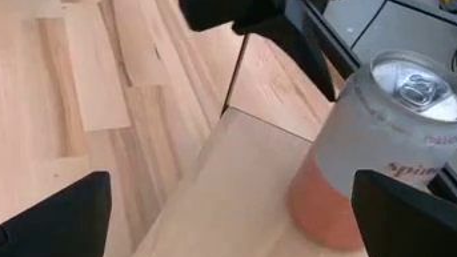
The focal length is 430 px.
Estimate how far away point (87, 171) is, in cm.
35.2
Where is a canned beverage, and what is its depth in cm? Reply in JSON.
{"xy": [393, 131], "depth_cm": 22.0}
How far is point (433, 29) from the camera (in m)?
2.375
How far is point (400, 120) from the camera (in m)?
0.217
